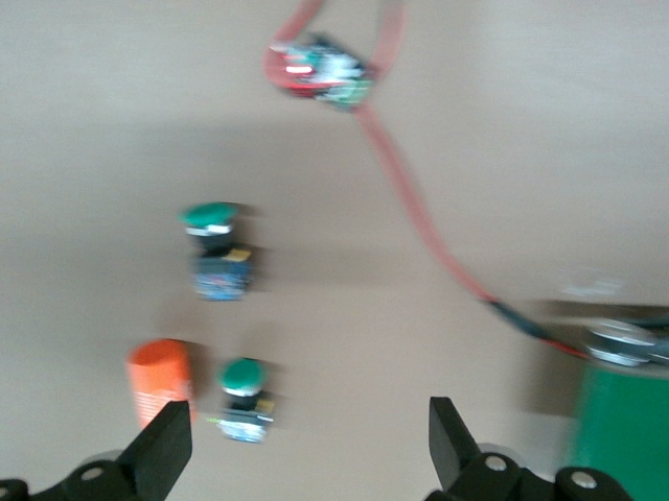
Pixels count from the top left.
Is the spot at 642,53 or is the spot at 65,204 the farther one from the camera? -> spot at 65,204
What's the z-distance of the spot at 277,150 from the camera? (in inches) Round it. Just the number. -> 12
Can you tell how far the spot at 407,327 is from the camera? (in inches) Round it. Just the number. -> 14
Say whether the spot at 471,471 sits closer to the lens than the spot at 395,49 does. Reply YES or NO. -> YES
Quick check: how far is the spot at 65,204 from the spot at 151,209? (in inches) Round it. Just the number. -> 3
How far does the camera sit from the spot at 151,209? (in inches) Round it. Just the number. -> 14
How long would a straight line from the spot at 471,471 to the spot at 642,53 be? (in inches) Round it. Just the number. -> 12
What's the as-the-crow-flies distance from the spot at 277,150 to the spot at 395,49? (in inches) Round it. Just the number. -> 4
